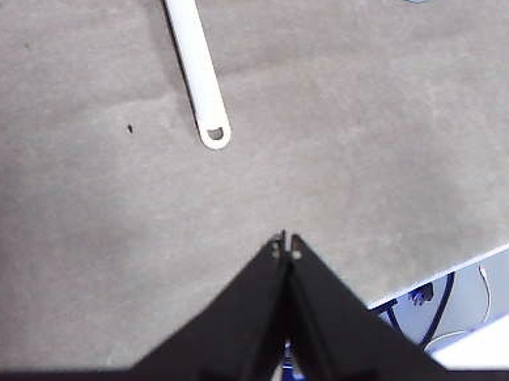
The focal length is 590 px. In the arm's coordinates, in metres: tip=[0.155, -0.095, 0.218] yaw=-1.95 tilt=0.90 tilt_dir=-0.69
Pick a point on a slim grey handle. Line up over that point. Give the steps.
Slim grey handle: pixel (183, 24)
Where the gripper would land: (136, 367)
Gap right in the image ≈ 0.003 m
Gap up in the image ≈ 0.208 m
Image right, in the arm's axes = (cos(yaw), sin(yaw)) = (cos(-1.95), sin(-1.95)) = (-0.370, -0.929)
Image up, in the arm's axes = (-sin(yaw), cos(yaw)) = (0.929, -0.370)
Move = gap right · image right + gap up · image up = 0.003 · (-0.370, -0.929) + 0.208 · (0.929, -0.370) = (0.192, -0.080) m
Goal = tip + move = (0.155, -0.095) + (0.192, -0.080) = (0.347, -0.175) m
Length of the move = √(0.192² + (-0.080)²) = 0.208 m
Lined up before moving (within 0.02 m)? 0.208 ≥ 0.02, so no
